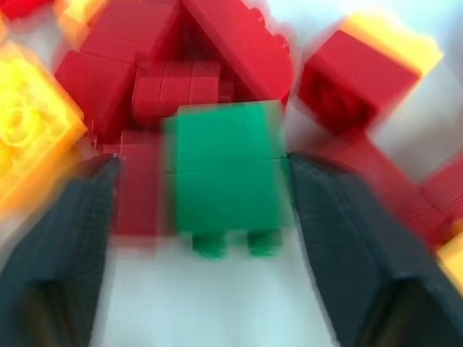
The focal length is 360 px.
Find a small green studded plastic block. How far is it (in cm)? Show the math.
Position in the image: (225, 149)
Edges: (222, 106), (232, 231)
Apparent span = sqrt((232 - 222)**2 + (231 - 106)**2) = 125 px
Actual span ~ 3.6 cm
Distance = focal length * actual span / apparent span = 360 * 3.6 / 125 = 10.4 cm
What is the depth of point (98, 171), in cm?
9.3
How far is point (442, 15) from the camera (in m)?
0.144
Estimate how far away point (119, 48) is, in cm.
12.1
